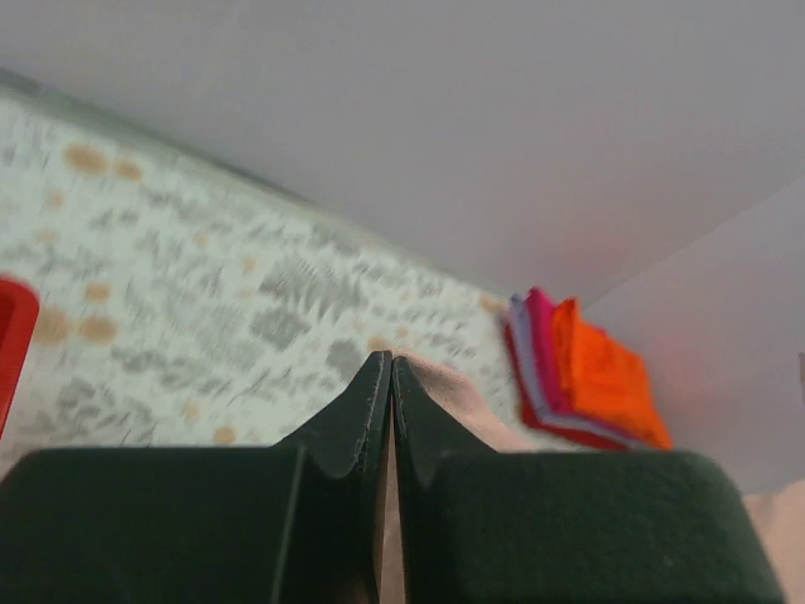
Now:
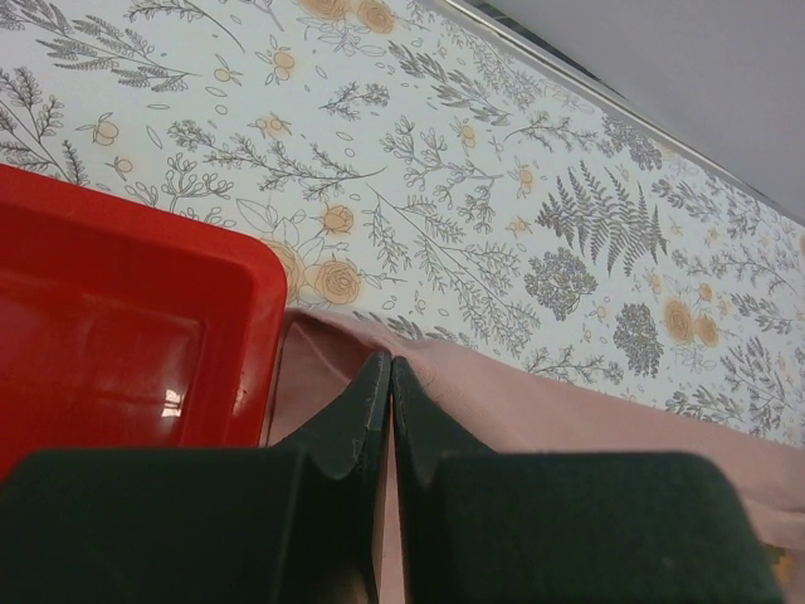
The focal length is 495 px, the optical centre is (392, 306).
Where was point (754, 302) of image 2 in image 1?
[443, 337]
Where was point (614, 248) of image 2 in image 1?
[323, 305]
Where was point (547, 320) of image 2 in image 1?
[270, 351]
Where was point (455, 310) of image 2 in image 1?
[194, 345]
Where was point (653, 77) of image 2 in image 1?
[345, 200]
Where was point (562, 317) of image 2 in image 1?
[282, 349]
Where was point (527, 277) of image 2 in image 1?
[252, 324]
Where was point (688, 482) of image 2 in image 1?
on the gripper
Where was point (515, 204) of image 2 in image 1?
[241, 280]
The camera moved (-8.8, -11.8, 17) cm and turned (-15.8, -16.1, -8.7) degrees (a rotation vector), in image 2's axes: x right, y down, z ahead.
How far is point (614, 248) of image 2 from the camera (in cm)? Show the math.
In image 1: (323, 305)
Lens distortion: small
Without the rotation = (323, 305) rotated by (15.8, 16.1, 8.7) degrees = (475, 164)
Shift in x = 475 - 614 = -139 px
Pixels from centre = 475 - 392 = 83 px
Depth = (focal length * move right - pixels from centre * move ahead) / shift = (495 * (-8.8) - 83 * 17) / (-139) = (-4356 - 1411) / (-139) = -5767 / (-139) = 41.5 cm
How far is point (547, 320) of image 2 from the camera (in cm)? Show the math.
In image 1: (270, 351)
Lens distortion: small
Without the rotation = (270, 351) rotated by (15.8, 16.1, 8.7) degrees = (416, 205)
Shift in x = 416 - 547 = -131 px
Pixels from centre = 416 - 392 = 24 px
Depth = (focal length * move right - pixels from centre * move ahead) / shift = (495 * (-8.8) - 24 * 17) / (-131) = (-4356 - 408) / (-131) = -4764 / (-131) = 36.4 cm
